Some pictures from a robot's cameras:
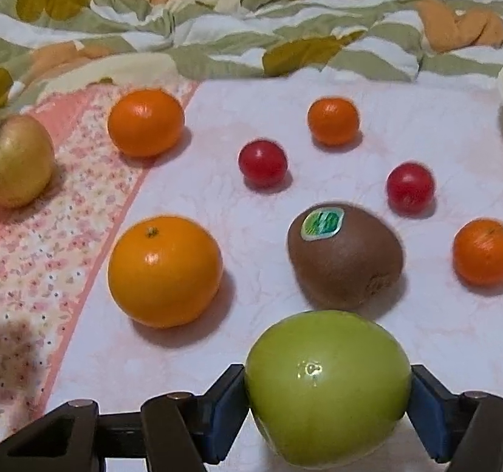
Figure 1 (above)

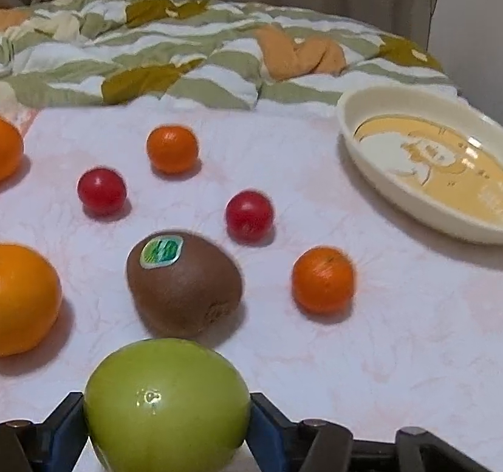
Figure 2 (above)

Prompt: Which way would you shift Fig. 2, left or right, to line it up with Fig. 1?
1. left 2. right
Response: 2

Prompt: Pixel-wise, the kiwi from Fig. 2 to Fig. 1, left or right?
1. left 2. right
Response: 2

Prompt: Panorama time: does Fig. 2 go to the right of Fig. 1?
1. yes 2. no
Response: 1

